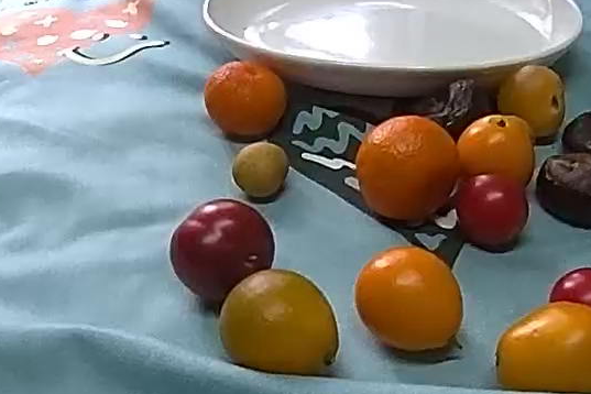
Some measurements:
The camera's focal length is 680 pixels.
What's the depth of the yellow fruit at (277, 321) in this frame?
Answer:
~8 in
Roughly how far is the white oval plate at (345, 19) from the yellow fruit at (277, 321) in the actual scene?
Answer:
~13 in
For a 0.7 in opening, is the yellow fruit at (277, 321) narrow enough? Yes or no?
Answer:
no
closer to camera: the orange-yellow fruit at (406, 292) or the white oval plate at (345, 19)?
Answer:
the orange-yellow fruit
